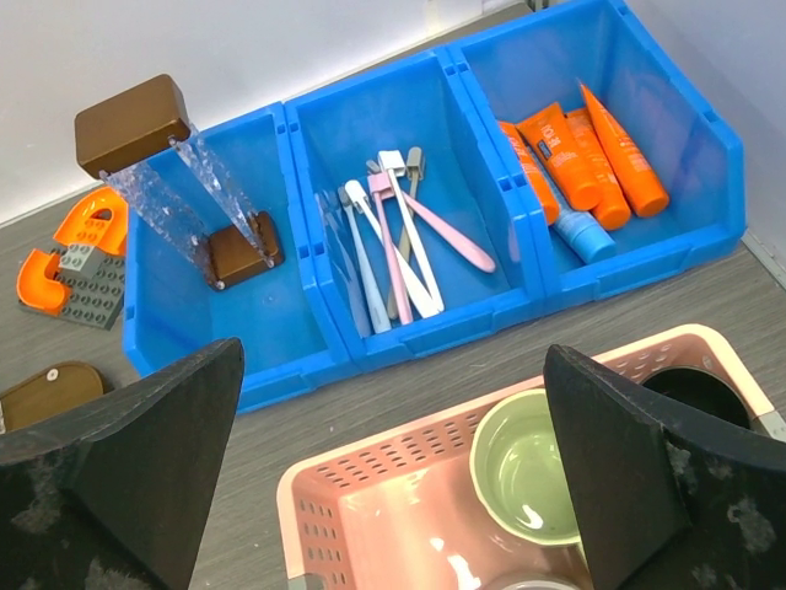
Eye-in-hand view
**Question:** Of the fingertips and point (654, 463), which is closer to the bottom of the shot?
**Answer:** Point (654, 463) is closer to the bottom edge than the fingertips.

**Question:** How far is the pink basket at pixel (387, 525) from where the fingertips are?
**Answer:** Straight-line range from the fingertips to the pink basket at pixel (387, 525): 0.283 meters.

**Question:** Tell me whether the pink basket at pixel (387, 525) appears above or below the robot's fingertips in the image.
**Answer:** In the image, the pink basket at pixel (387, 525) is below the robot's fingertips.

